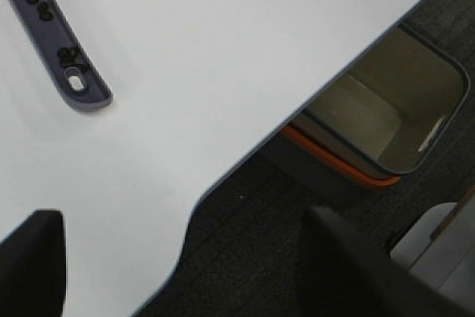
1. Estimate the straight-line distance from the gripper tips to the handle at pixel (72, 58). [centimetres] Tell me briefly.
The handle at pixel (72, 58) is located 29.0 cm from the end effector's fingertips.
